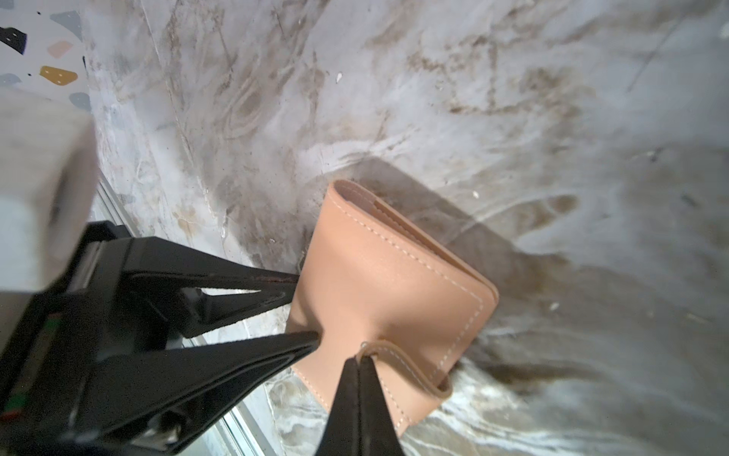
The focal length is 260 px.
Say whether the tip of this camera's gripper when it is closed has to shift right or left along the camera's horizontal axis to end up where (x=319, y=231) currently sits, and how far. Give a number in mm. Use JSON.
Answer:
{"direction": "left", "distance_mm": 19}

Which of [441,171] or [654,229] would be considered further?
[441,171]

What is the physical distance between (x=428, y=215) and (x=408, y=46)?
59 mm

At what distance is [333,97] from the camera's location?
0.388ft

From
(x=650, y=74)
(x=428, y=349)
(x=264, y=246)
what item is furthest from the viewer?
(x=264, y=246)

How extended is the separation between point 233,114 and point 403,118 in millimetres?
126

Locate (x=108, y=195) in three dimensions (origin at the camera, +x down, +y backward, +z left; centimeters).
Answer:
(-4.8, -43.1, 42.4)

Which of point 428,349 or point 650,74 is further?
point 428,349

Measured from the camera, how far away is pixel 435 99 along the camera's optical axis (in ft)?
0.30

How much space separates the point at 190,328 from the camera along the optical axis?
5.59 inches

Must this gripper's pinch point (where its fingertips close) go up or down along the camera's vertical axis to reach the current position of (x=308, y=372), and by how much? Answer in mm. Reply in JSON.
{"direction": "down", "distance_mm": 21}

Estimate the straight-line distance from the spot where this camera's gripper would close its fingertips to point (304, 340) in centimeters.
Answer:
3.4

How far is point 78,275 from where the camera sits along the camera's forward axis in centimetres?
9.8

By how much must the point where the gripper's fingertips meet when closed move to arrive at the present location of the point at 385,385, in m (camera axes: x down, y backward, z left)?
(0.007, -0.004, -0.010)

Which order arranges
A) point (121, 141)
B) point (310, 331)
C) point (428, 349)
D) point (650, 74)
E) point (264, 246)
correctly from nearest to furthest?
point (650, 74), point (428, 349), point (310, 331), point (264, 246), point (121, 141)

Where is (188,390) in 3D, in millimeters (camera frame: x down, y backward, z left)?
(52, -87, 58)

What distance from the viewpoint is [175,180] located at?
0.25 metres

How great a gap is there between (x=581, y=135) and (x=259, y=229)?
0.17 m

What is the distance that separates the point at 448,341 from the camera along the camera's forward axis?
0.285 feet

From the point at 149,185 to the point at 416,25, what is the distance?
340 mm

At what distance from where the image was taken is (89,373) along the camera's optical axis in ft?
0.26

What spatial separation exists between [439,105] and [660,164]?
60 mm

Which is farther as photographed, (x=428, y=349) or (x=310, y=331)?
(x=310, y=331)

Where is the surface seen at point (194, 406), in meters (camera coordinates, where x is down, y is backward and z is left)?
(0.075, -0.114, 0.074)

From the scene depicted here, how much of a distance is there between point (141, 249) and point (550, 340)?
161 mm

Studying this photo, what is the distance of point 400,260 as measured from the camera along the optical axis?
0.09m

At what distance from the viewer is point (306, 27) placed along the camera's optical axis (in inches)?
4.78
